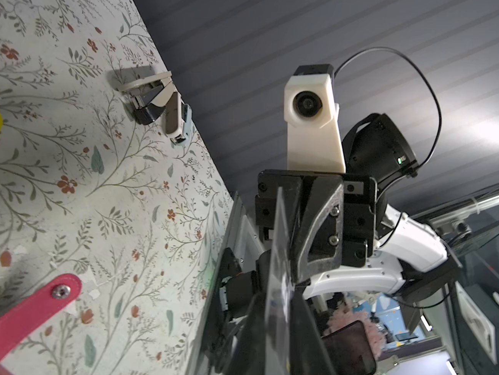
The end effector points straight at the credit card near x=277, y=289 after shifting 0.0 cm right and 1.1 cm up.
